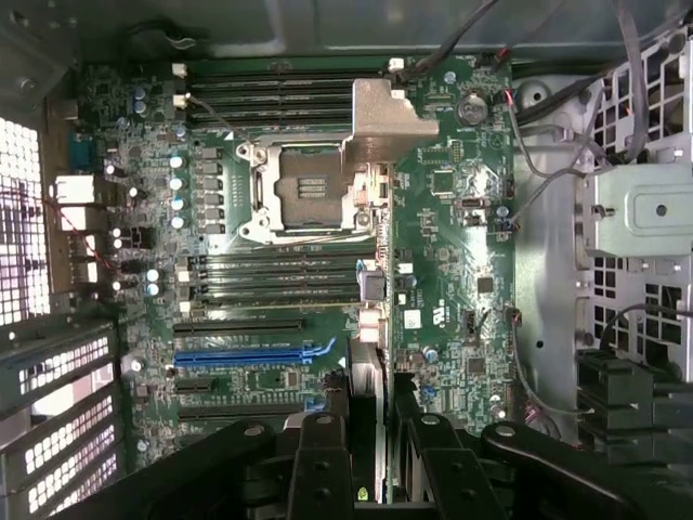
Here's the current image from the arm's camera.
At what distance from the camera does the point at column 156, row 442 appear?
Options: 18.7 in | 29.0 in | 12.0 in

12.0 in

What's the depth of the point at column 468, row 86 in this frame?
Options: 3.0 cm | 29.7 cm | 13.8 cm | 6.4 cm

29.7 cm

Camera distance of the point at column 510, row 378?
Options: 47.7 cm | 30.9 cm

30.9 cm

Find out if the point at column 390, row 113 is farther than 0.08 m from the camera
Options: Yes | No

Yes

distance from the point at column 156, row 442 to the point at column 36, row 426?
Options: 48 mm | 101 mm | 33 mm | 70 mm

101 mm

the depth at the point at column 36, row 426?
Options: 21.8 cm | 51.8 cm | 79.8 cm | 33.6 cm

21.8 cm

